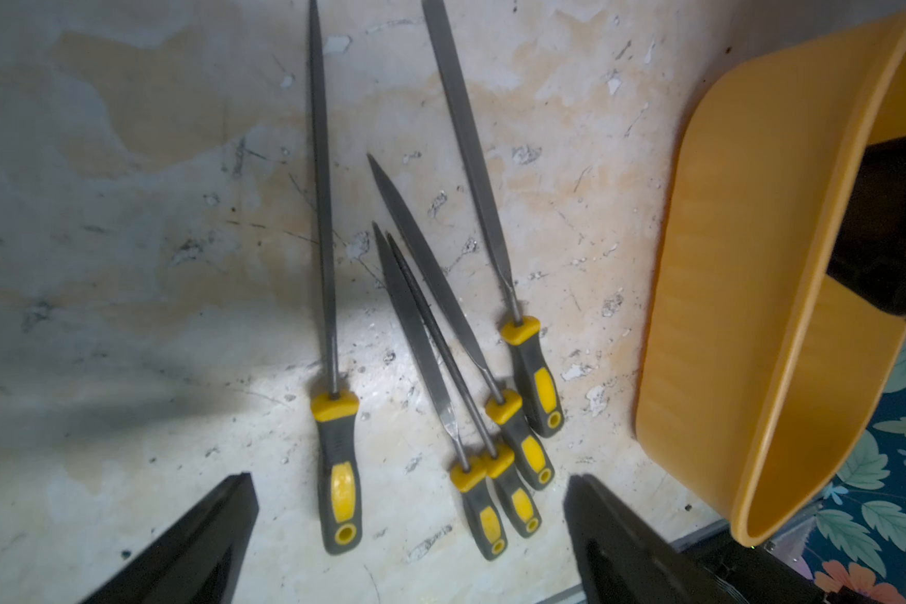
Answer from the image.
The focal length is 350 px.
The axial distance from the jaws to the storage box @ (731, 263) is 0.087 m.
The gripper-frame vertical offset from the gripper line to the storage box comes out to 0.028 m up.
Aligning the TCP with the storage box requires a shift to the right.
